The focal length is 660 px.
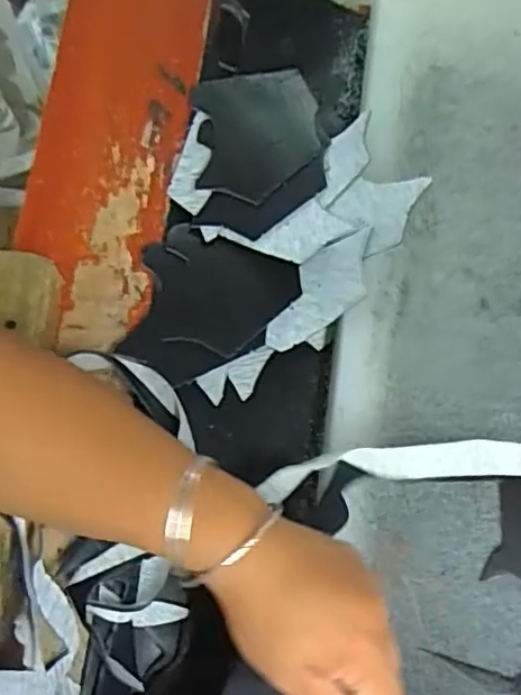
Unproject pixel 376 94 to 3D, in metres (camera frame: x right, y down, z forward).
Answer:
(0.090, -0.190, 0.554)

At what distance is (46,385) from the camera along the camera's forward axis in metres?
0.337

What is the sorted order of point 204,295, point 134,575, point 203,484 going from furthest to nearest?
1. point 204,295
2. point 134,575
3. point 203,484

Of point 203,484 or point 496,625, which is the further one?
point 496,625

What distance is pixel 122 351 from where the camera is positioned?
1.507ft

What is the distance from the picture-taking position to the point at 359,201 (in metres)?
0.509

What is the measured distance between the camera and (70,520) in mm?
331

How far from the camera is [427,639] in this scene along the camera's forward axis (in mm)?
407

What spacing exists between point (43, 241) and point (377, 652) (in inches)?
14.26

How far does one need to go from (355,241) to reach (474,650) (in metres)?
0.292

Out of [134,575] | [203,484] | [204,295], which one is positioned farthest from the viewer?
[204,295]

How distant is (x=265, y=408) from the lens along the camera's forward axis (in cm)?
48.6

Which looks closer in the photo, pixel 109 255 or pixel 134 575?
pixel 134 575

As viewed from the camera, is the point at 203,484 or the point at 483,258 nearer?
the point at 203,484

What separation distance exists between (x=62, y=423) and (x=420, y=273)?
292mm

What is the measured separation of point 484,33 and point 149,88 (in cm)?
27.1

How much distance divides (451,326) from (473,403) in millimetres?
61

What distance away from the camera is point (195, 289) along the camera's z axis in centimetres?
49.3

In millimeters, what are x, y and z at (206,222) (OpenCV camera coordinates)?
(-41, -87, 511)

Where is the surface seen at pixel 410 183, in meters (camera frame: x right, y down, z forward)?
(0.104, -0.109, 0.489)

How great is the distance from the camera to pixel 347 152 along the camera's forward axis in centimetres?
54.3

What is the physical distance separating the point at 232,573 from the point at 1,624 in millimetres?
180

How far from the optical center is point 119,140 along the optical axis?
20.82 inches
